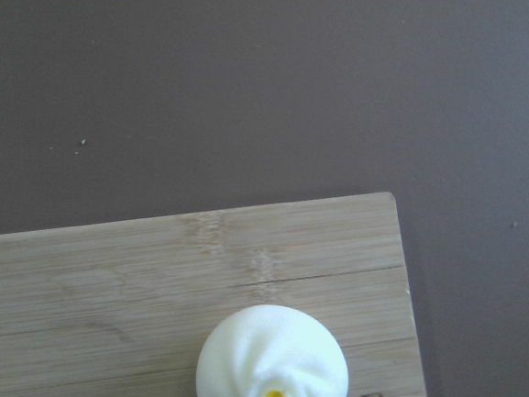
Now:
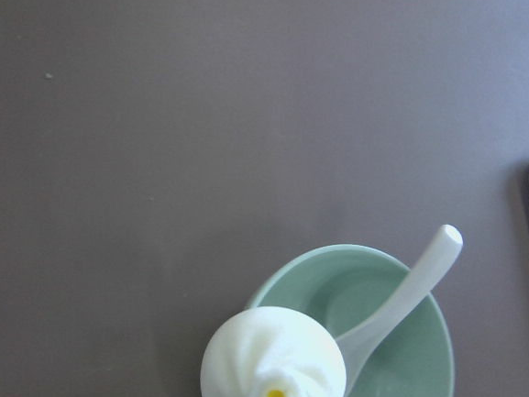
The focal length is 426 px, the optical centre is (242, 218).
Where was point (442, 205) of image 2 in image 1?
out of view
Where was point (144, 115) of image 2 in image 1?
out of view
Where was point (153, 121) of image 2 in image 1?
out of view
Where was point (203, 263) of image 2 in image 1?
out of view
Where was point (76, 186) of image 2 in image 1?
out of view
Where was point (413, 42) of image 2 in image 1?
out of view
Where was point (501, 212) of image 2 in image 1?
out of view
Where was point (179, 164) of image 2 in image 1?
out of view
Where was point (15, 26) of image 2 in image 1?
out of view
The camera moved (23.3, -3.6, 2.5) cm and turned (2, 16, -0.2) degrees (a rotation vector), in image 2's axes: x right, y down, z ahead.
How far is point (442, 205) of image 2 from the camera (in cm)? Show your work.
Match in image 1: out of view, so can't triangulate
Estimated depth ≈ 33.4 cm
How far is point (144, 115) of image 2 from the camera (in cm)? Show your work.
Match in image 1: out of view, so can't triangulate
Estimated depth ≈ 27.0 cm
